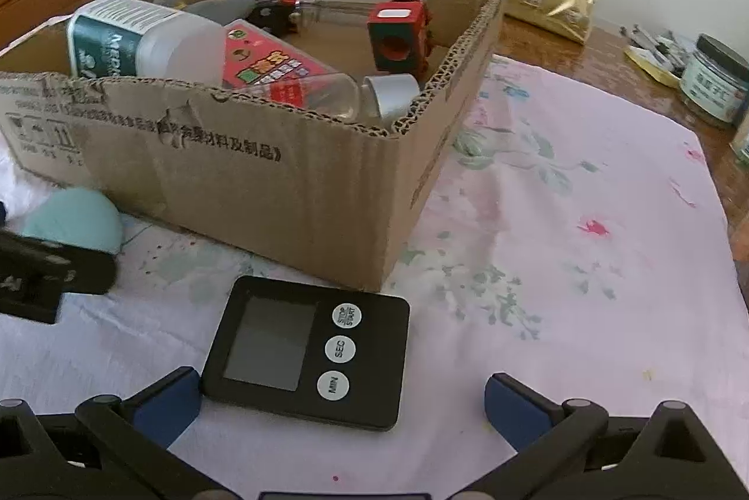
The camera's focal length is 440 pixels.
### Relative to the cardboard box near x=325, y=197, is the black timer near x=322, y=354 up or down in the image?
down

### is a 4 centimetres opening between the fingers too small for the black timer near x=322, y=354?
yep

